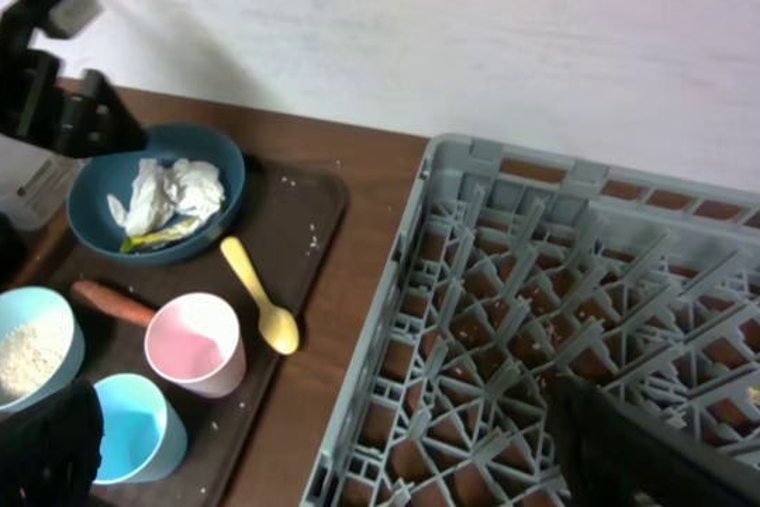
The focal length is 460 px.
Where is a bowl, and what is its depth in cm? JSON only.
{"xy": [178, 141], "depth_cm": 56.7}
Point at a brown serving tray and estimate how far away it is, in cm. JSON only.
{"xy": [294, 204], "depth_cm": 54.5}
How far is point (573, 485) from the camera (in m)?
0.08
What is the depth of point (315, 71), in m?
0.56
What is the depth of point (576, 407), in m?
0.08
